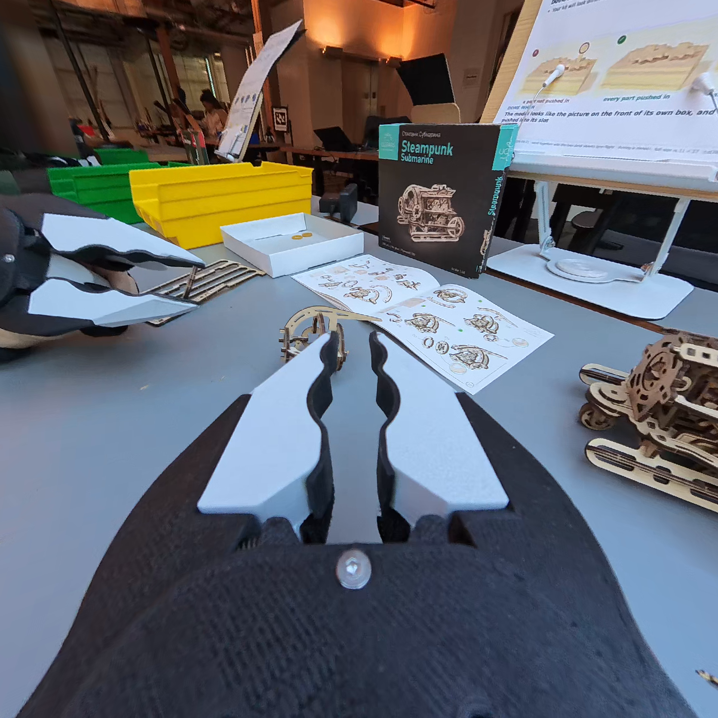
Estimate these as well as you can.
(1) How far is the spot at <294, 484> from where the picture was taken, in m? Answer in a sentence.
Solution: The spot at <294, 484> sits 0.068 m from the camera.
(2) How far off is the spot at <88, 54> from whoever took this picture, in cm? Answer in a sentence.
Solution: In camera coordinates, the spot at <88, 54> has a depth of 496.2 cm.
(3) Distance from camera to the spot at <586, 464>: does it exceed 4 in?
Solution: Yes.
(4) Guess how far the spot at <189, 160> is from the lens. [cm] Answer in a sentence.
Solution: The z-distance from the camera to the spot at <189, 160> is 109.4 cm.
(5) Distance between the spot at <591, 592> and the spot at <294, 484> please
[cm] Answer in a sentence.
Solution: The 3D distance between the spot at <591, 592> and the spot at <294, 484> comes to 5.7 cm.
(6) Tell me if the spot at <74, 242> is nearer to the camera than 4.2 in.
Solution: No.
